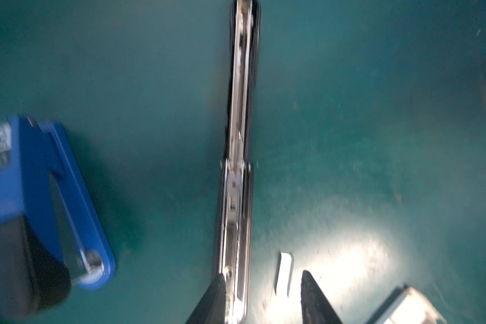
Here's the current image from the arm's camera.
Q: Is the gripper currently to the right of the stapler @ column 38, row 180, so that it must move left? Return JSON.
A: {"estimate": true}
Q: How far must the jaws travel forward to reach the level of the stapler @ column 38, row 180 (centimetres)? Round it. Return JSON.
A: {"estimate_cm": 8}
